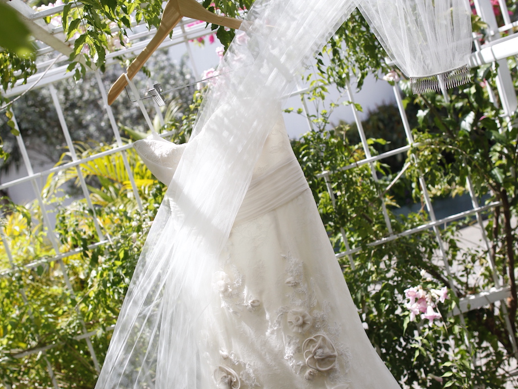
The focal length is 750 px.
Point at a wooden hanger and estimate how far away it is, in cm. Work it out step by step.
Position in the image: (162, 33)
Endpoints: (108, 93), (203, 7)
Span in pixels = sqrt((203 - 108)^2 + (93 - 7)^2) = 128 px
True span: about 28.0 cm
Depth = focal length * true span / span in pixels = 750 * 28.0 / 128 = 164.1 cm
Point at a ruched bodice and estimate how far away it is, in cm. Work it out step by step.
Position in the image: (264, 180)
Endpoints: (137, 152), (307, 181)
Span in pixels = sqrt((307 - 137)^2 + (181 - 152)^2) = 172 px
True span: about 35.9 cm
Depth = focal length * true span / span in pixels = 750 * 35.9 / 172 = 156.5 cm
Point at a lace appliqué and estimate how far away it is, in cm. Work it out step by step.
Position in the image: (307, 329)
Endpoints: (284, 255), (322, 376)
Span in pixels = sqrt((322 - 284)^2 + (376 - 255)^2) = 127 px
True span: about 25.3 cm
Depth = focal length * true span / span in pixels = 750 * 25.3 / 127 = 149.4 cm
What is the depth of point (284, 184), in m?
1.561
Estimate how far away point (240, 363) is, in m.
1.519
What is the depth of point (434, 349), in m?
2.215
